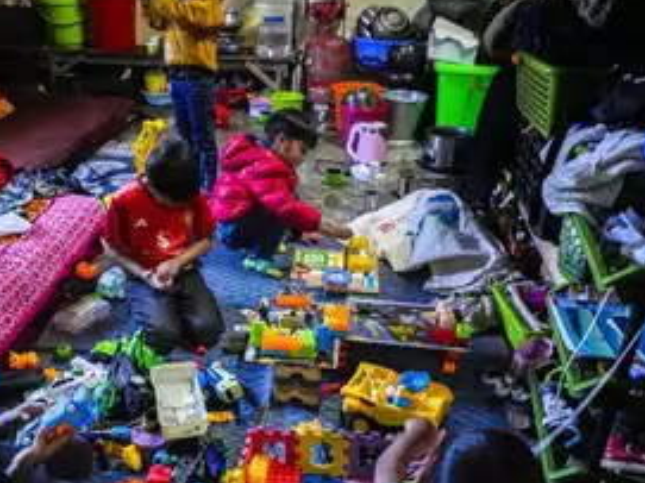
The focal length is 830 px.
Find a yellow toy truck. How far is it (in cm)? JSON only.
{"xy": [391, 398], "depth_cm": 175.8}
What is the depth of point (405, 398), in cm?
176.0
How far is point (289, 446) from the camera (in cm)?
162.4
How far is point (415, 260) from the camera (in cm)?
234.3
